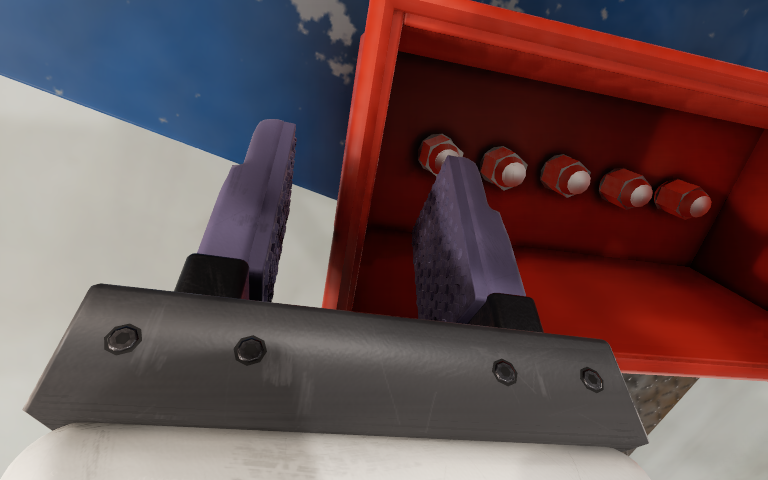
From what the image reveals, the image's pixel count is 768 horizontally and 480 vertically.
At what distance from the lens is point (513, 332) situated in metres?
0.07

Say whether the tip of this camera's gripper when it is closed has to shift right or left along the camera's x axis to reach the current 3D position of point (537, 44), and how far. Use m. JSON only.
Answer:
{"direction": "right", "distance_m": 0.051}

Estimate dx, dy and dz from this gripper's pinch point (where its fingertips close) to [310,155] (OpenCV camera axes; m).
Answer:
(-0.036, -0.031, 0.100)

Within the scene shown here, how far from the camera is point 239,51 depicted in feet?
0.67

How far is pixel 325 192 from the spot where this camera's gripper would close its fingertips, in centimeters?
11.4

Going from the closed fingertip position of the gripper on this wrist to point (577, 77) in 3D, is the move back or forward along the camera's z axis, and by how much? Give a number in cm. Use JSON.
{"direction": "forward", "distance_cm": 2.7}

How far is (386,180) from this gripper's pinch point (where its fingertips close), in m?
0.11

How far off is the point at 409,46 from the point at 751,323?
23.9 cm

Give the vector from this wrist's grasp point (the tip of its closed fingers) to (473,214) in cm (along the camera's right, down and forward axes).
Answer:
(3.1, 1.1, -2.6)

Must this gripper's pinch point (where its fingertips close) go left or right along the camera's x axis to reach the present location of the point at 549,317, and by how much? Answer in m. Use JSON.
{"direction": "right", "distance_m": 0.085}

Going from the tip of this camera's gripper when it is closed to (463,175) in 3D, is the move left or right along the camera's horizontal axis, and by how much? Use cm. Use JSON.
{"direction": "right", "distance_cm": 3.1}

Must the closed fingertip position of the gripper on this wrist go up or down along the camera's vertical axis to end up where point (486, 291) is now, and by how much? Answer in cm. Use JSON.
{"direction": "down", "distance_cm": 3.0}

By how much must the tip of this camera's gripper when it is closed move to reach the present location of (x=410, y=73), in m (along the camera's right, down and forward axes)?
(0.022, -0.073, 0.084)

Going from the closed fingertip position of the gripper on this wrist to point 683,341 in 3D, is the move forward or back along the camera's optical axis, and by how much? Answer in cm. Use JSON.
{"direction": "forward", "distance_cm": 5.5}

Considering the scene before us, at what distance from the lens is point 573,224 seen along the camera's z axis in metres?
0.27

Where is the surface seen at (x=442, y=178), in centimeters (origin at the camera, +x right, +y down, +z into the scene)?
(1.8, -1.9, 11.9)

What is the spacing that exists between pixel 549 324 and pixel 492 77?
0.452ft

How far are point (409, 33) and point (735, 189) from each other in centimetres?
27.6

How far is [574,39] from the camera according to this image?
0.11 meters

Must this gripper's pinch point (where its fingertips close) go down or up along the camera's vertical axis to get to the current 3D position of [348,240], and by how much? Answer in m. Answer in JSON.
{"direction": "down", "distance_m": 0.018}
